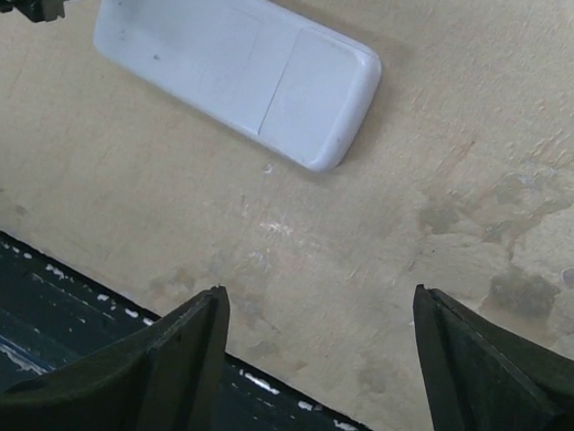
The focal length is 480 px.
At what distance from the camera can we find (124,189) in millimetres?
258

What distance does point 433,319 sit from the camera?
0.13m

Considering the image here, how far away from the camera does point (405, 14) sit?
0.610ft

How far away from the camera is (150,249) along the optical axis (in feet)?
0.84

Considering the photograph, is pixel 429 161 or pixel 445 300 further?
pixel 429 161

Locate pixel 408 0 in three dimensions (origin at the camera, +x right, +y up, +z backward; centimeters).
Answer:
(4.8, 8.5, -18.5)

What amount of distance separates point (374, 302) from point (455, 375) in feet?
0.33

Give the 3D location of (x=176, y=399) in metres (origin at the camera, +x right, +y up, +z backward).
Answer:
(-0.024, -0.040, -0.107)

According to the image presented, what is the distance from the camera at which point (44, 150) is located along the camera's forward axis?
27.7 centimetres

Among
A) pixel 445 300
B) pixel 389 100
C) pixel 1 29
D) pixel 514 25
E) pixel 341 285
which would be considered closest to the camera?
pixel 445 300

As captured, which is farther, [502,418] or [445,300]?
[445,300]

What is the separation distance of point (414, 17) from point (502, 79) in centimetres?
4.2

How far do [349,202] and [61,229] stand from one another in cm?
17.1

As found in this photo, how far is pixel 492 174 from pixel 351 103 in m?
0.06

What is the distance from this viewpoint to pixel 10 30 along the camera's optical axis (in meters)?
0.27

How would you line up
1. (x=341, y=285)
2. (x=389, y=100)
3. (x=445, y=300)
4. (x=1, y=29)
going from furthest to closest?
(x=1, y=29)
(x=341, y=285)
(x=389, y=100)
(x=445, y=300)

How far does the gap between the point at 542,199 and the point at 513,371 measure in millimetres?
119

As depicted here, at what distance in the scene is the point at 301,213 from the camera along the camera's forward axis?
8.58 inches

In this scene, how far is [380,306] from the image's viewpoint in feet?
0.69

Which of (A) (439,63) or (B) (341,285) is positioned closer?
(A) (439,63)

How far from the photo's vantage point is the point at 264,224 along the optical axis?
0.23 meters

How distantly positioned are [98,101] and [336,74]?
0.14 m

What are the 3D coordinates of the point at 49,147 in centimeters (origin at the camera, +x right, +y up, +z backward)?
(-13.1, 3.8, -27.5)
